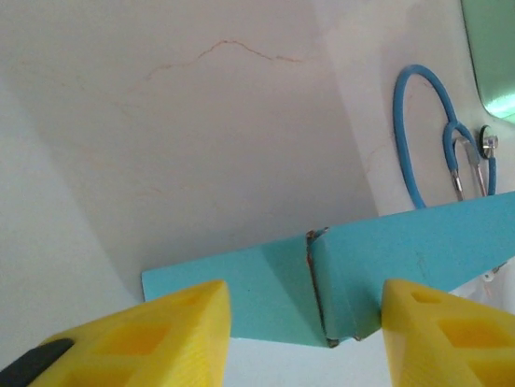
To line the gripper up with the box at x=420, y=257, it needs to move 38 millimetres to the right.
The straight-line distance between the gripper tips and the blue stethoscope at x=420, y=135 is 327 millimetres.
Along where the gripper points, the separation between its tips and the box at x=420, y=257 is 25 millimetres.
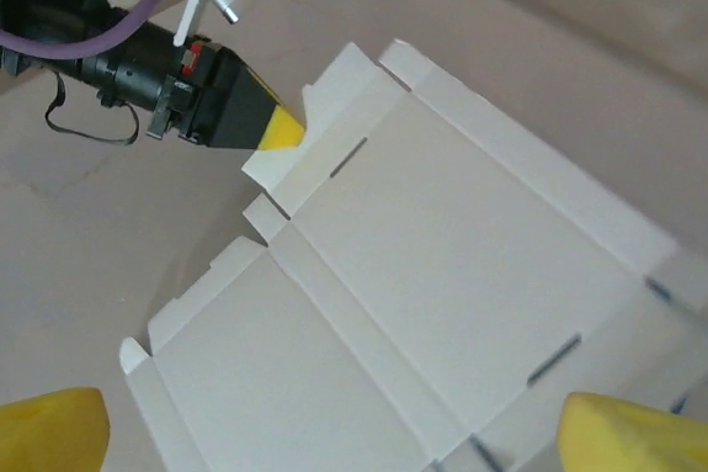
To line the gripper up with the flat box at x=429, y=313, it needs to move 62 millimetres to the right.
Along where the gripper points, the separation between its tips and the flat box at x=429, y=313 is 189 millimetres.
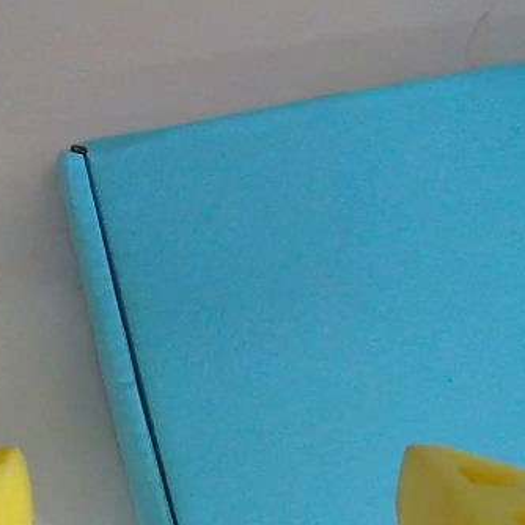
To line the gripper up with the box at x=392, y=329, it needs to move 47 millimetres to the right.
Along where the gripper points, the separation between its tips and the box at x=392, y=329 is 66 millimetres.
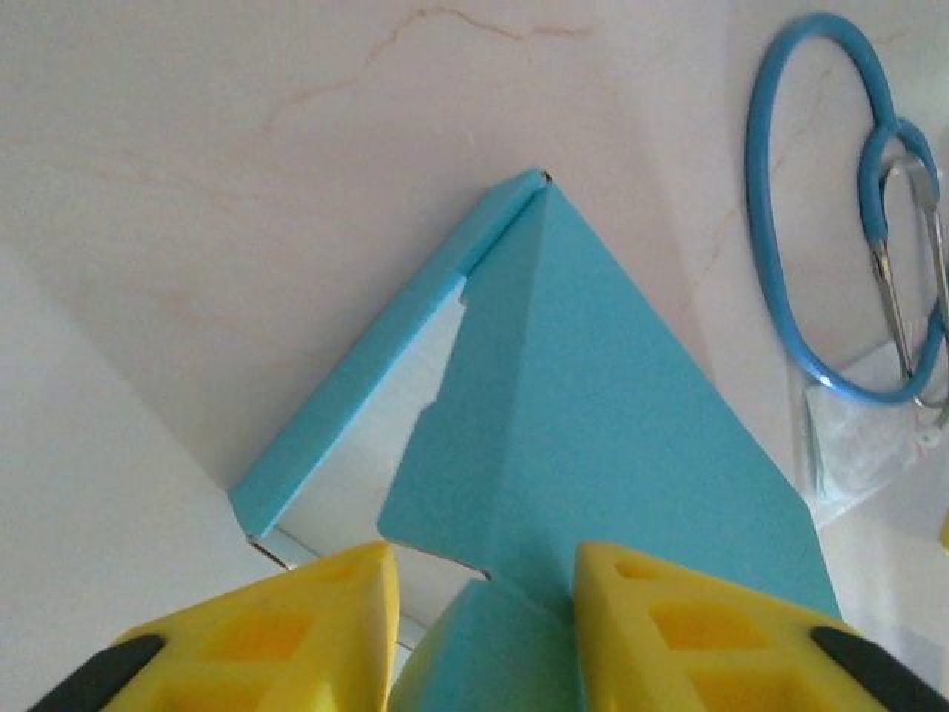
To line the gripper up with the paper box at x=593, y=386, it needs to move 27 millimetres to the right.
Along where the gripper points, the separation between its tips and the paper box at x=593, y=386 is 57 millimetres.
